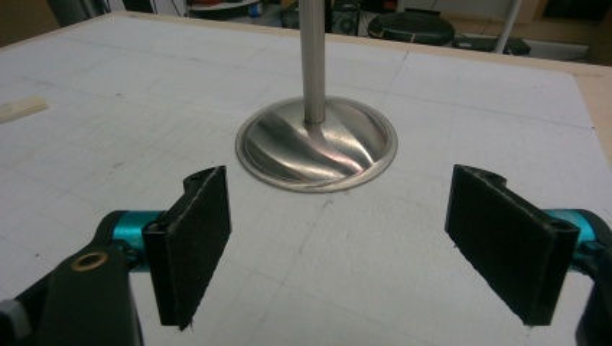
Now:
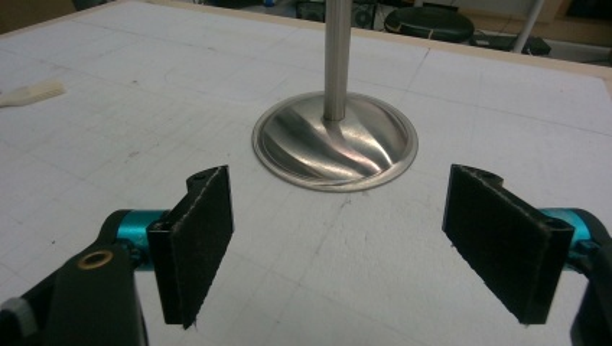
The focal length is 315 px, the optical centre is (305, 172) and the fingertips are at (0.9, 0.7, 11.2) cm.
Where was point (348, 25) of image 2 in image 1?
[323, 30]
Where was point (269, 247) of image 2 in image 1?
[253, 248]
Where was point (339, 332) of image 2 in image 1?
[323, 327]
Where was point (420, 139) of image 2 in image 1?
[400, 138]
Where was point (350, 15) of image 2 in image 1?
[323, 20]
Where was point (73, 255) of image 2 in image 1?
[66, 257]
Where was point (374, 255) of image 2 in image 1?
[356, 252]
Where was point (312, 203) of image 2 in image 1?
[295, 205]
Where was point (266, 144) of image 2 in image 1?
[249, 150]
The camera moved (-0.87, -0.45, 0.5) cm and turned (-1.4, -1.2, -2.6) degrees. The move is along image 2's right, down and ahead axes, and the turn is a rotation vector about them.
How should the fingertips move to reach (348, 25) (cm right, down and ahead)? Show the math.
Same point in image 1: (323, 30)
Lens distortion: small, but there's too little parallax to triangulate reliably
Depth ≈ 21.8 cm
Right of the camera = (x - centre x) · depth / focal length = (348 - 305) · 21.8 / 315 = 3.0 cm
Down from the camera = (y - centre y) · depth / focal length = (25 - 172) · 21.8 / 315 = -10.2 cm
Offset = (right, down, depth) - fingertips = (3.0, -10.2, 21.8) - (0.9, 0.7, 11.2) = (2.1, -10.9, 10.6) cm
Between the fingers? no
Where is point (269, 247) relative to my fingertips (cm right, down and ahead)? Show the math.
Same point in image 1: (253, 248)
Lens distortion: small
Without the rotation = (253, 248) rotated by (1.4, 1.2, 2.6) degrees = (257, 237)
Parallax in x = 257 - 269 = -12 px
Pixels from centre = 257 - 305 = -48 px
Depth = (focal length · move right - pixels from centre · move ahead) / parallax = (315 · (-0.87) - (-48) · 0.5) / (-12) = (-274.05 - (-24)) / (-12) = -250.05 / (-12) = 20.8 cm
Right of the camera = (x - centre x) · depth / focal length = (269 - 305) · 20.8 / 315 = -2.4 cm
Down from the camera = (y - centre y) · depth / focal length = (247 - 172) · 20.8 / 315 = 5.0 cm
Offset = (right, down, depth) - fingertips = (-2.4, 5.0, 20.8) - (0.9, 0.7, 11.2) = (-3.3, 4.3, 9.6) cm
Between the fingers? no
